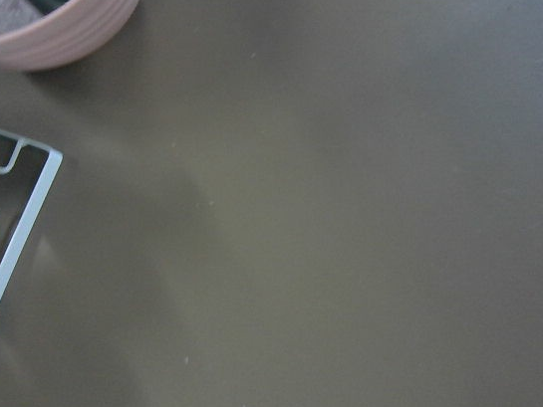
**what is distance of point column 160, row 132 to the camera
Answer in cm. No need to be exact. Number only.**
34

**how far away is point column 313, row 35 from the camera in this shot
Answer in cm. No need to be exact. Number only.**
35

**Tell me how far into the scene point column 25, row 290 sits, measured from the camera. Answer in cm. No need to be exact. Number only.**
33

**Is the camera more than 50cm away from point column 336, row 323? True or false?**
False

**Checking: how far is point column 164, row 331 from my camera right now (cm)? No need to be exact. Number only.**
31

